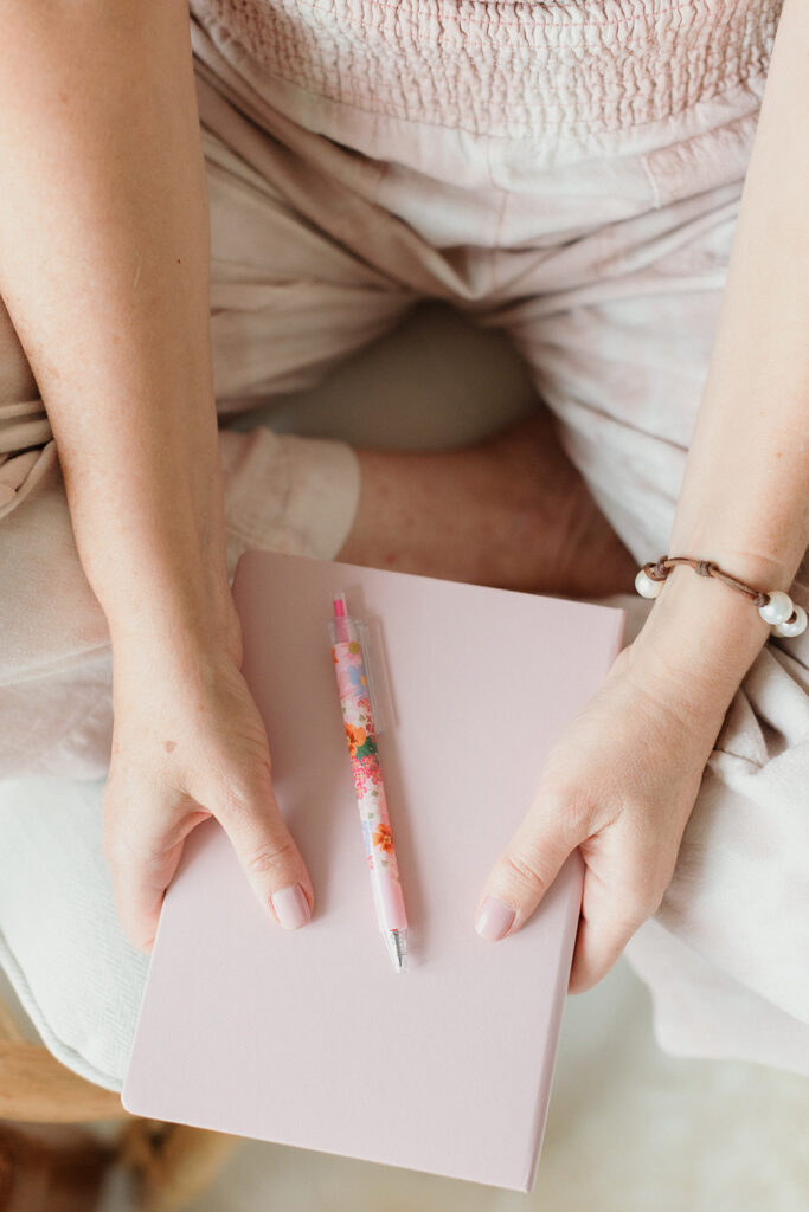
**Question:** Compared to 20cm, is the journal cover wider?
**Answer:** no

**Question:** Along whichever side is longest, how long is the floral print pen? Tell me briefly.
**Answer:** Taking its longest dimension, the floral print pen measures about 13.8cm.

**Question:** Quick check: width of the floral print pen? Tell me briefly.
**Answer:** Measured across, the floral print pen comes to 1.0cm.

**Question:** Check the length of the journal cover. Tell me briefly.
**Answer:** The overall length of the journal cover works out to 20.6cm.

